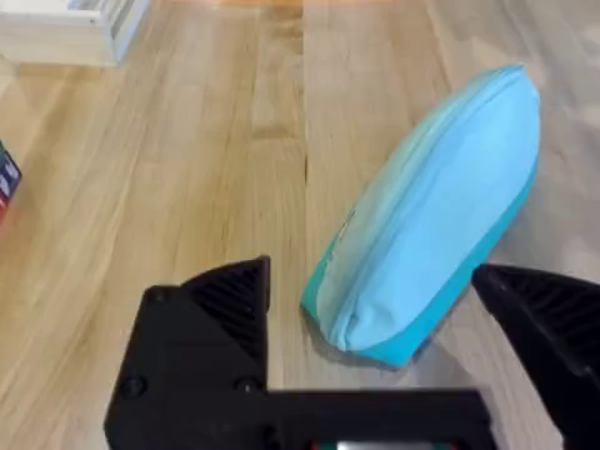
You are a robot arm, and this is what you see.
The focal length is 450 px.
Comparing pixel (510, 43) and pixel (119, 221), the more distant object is pixel (510, 43).
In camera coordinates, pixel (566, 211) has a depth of 35 centimetres.
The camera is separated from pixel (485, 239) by 30 centimetres.
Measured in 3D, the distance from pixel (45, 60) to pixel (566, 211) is 48 centimetres.
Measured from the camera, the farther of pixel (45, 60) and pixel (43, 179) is pixel (45, 60).
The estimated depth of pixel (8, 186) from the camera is 34 centimetres.
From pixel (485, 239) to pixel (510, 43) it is 26 centimetres.
